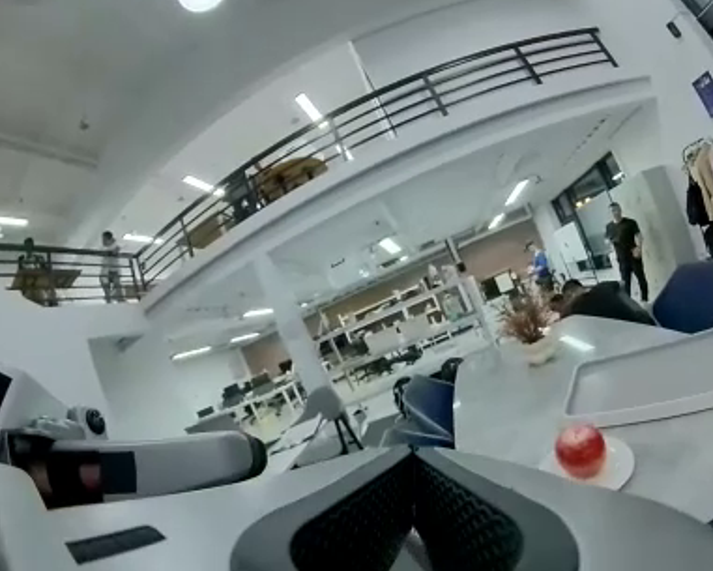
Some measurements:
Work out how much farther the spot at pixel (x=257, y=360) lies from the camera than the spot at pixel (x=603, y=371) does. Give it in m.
Roughly 7.27m.
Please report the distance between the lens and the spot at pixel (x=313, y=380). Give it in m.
The spot at pixel (x=313, y=380) sits about 3.23m away.
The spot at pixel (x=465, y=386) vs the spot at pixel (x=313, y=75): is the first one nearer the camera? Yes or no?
Yes
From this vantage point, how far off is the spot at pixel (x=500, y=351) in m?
1.14m from the camera.
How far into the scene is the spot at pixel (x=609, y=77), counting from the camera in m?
2.14m from the camera.
